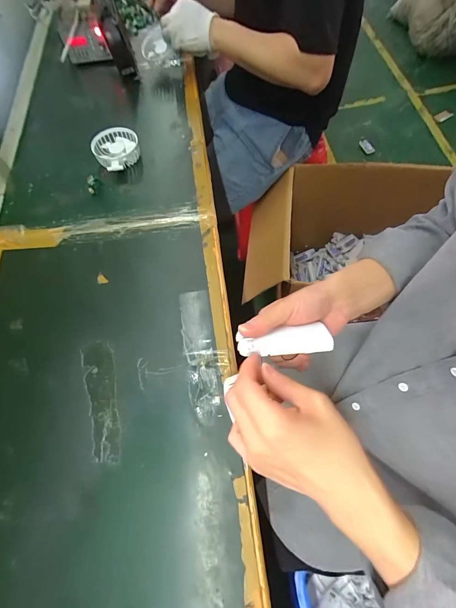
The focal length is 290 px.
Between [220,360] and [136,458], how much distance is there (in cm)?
16.2

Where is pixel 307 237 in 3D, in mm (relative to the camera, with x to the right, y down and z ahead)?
(292, -236, 1078)

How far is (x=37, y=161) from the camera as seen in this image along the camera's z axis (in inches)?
22.89

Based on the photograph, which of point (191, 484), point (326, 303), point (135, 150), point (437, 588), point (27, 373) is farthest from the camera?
point (135, 150)

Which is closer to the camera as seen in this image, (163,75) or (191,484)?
(191,484)

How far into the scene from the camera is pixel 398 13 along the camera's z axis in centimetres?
196.2

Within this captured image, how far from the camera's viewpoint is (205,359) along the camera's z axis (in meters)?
0.406

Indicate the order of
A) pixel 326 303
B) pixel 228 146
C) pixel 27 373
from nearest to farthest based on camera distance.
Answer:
1. pixel 326 303
2. pixel 27 373
3. pixel 228 146

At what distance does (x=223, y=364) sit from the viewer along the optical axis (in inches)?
15.94

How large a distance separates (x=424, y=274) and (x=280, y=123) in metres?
0.640

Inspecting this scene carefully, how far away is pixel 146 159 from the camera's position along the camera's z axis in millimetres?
586

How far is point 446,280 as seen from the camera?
288 mm

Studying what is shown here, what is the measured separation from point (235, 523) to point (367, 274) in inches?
12.76

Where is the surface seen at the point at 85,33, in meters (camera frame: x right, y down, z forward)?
(-0.326, -0.615, 0.699)

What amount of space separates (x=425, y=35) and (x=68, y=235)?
2.405 meters

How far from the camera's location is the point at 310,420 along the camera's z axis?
0.220 meters

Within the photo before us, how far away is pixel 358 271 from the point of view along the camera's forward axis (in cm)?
33.8

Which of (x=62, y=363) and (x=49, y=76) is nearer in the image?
(x=62, y=363)

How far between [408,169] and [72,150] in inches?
34.26

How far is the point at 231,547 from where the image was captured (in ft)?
1.028

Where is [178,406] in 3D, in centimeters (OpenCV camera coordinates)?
(-6.6, 13.9, 38.4)

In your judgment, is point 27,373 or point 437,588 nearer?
point 437,588

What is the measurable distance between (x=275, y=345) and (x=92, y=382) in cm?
26.8
